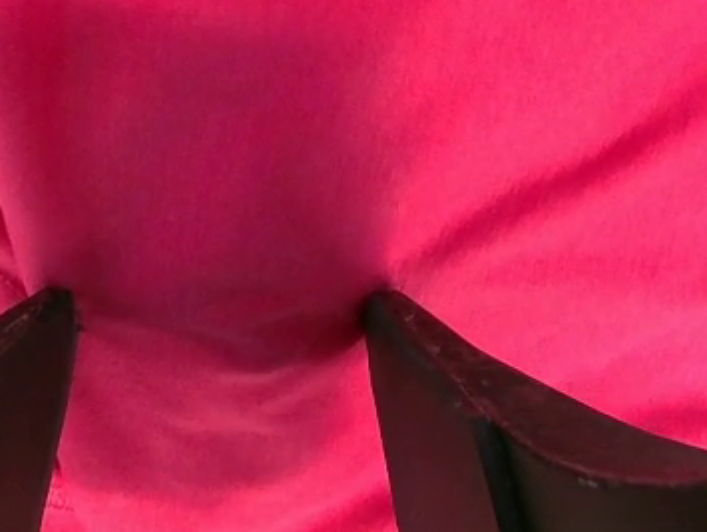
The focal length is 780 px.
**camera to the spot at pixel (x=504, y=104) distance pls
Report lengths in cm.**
12.2

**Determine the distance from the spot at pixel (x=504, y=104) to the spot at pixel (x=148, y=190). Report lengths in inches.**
2.2

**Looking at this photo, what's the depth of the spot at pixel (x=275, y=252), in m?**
0.130

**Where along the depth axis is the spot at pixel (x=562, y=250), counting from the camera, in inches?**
5.5

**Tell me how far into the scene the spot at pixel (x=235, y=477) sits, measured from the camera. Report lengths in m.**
0.158

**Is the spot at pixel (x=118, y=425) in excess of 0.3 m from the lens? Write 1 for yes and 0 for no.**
0

